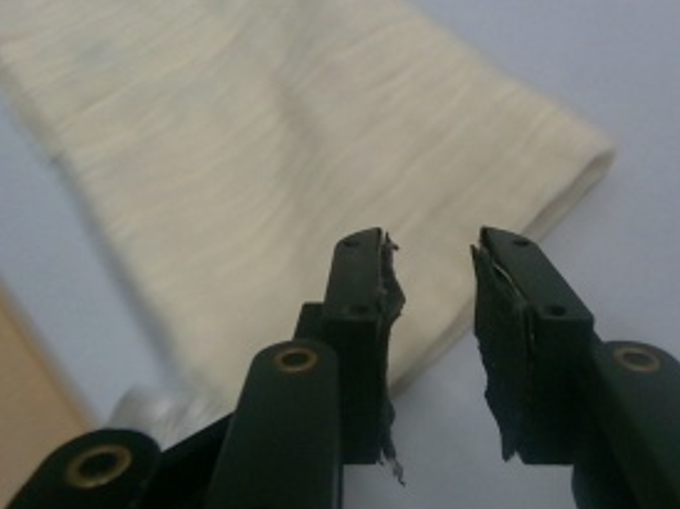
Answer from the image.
Which one is more distant from the lens: point (x=379, y=396) or point (x=634, y=139)?
=> point (x=634, y=139)
Looking at this photo, what's the depth of point (x=379, y=315)? Round it.
=> 8 cm
Determine whether point (x=626, y=455) is located at a distance greater than 2 cm from the camera.
=> yes
In terms of distance to the camera, which is greater: point (x=372, y=50) or point (x=166, y=258)?
=> point (x=372, y=50)
Say the depth of point (x=446, y=216). Round it.
=> 17 cm
